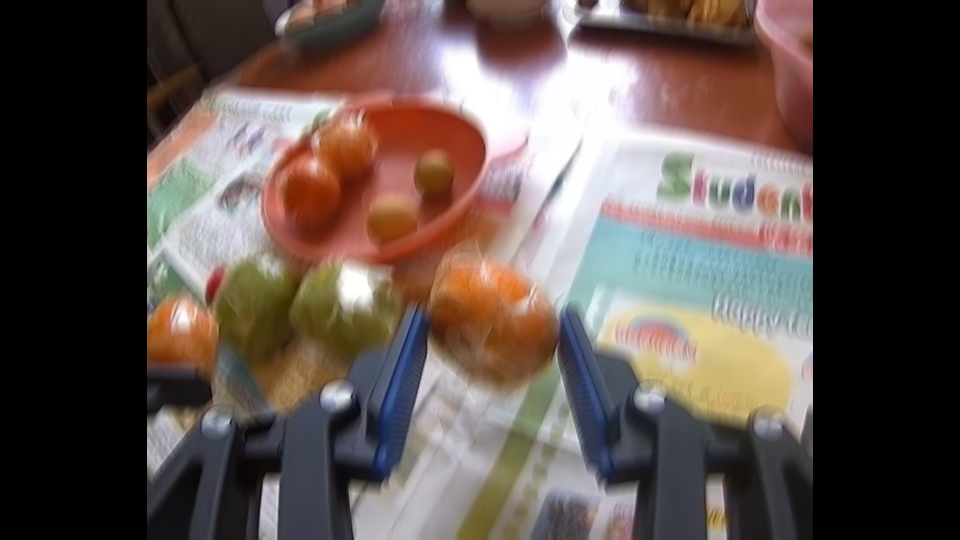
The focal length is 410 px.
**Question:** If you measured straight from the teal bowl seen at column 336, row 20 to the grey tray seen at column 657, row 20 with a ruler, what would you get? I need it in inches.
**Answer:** Around 15.3 in

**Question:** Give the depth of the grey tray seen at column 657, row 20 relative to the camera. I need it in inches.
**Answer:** Around 12.7 in

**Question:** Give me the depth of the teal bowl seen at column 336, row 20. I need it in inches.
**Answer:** Around 17.1 in

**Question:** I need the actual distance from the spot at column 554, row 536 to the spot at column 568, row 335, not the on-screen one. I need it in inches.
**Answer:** Around 3.2 in

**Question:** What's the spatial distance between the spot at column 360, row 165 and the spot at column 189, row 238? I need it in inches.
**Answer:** Around 6.6 in

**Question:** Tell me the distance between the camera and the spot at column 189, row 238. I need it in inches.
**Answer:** Around 10.7 in

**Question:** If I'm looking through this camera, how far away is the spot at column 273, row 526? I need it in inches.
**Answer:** Around 5.4 in

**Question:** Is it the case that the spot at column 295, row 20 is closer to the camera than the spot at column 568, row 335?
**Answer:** No

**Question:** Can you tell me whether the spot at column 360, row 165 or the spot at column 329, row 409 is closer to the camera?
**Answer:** The spot at column 329, row 409

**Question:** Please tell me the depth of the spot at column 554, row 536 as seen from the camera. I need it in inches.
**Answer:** Around 4.9 in

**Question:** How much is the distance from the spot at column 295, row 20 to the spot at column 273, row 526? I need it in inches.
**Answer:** Around 23.2 in

